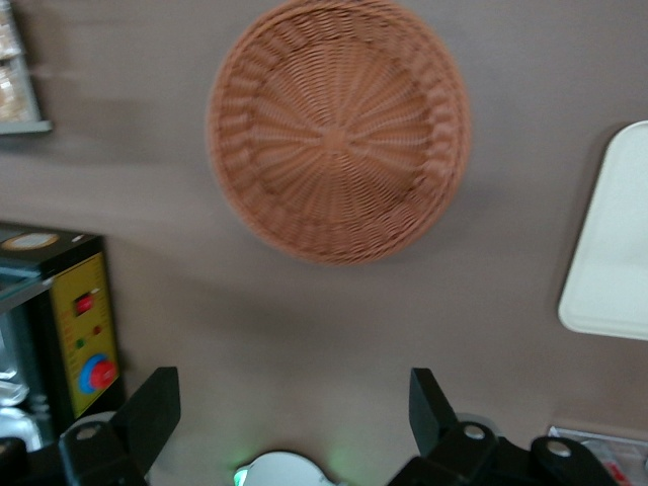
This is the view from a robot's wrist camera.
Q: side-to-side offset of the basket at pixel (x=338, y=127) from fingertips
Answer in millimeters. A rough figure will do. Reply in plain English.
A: Looks like 28 millimetres to the right.
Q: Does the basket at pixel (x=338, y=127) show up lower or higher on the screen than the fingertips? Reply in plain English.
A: The basket at pixel (x=338, y=127) is higher in the shot.
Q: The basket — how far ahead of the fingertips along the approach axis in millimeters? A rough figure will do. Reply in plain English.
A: 336 millimetres along the approach axis.
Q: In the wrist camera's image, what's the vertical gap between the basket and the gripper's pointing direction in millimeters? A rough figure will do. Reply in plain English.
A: Should be 144 millimetres up.
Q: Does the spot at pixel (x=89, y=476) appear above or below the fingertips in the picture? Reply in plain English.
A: The spot at pixel (x=89, y=476) appears below the fingertips in the picture.
